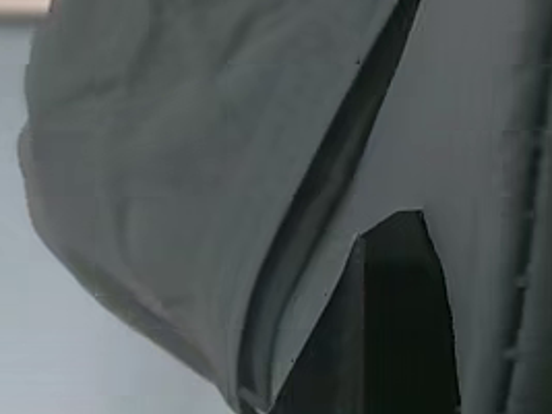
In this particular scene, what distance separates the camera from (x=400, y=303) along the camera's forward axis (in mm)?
72

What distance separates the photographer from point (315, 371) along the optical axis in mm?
70

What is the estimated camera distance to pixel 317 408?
2.64 inches

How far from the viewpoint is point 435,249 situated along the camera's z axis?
0.265 ft

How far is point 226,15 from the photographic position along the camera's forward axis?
0.213 m

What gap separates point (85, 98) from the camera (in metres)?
0.240

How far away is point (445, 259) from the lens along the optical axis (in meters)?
0.077

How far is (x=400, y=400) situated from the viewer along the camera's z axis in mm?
64
